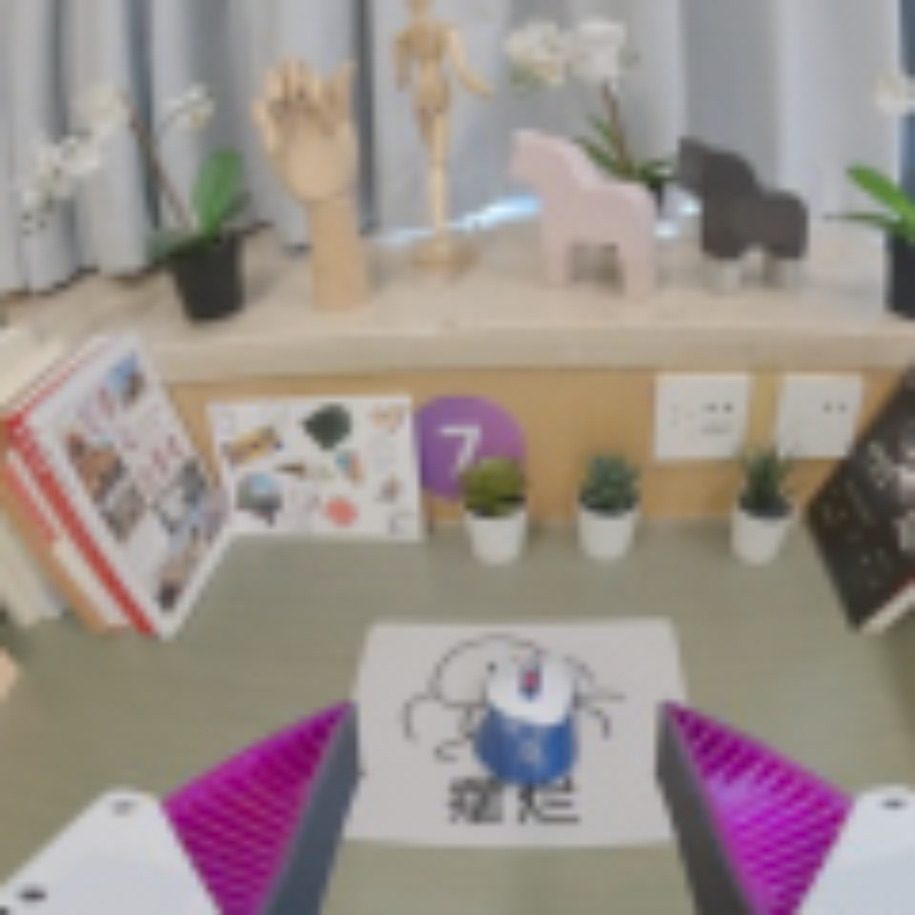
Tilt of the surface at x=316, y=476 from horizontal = 81°
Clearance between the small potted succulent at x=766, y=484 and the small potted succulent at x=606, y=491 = 91 mm
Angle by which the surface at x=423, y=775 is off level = 0°
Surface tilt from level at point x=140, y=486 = 77°
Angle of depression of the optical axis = 33°
